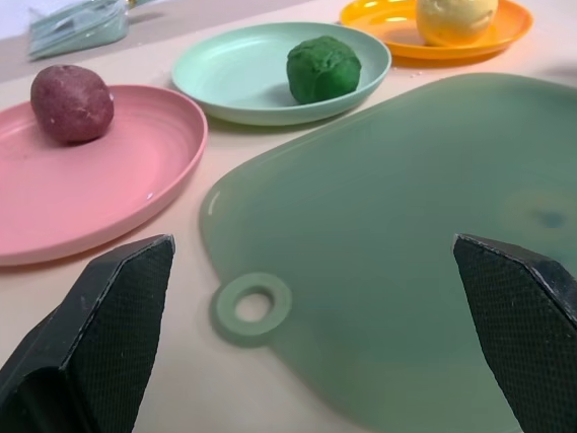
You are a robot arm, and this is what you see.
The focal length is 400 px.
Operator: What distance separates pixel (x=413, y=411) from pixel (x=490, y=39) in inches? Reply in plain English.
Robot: I get 14.9 inches.
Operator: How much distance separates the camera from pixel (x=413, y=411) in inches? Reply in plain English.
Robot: 5.8 inches from the camera.
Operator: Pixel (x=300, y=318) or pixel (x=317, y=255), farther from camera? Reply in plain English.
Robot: That's pixel (x=317, y=255).
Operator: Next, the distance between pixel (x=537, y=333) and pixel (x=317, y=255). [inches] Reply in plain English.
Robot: It comes to 5.5 inches.
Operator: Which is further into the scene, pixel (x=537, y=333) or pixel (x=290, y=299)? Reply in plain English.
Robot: It would be pixel (x=290, y=299).
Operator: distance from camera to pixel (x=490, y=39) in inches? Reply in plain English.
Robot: Around 15.5 inches.
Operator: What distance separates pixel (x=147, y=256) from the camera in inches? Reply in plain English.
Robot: 3.3 inches from the camera.
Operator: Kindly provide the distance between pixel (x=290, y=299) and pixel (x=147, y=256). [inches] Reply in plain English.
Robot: Best guess: 4.3 inches.
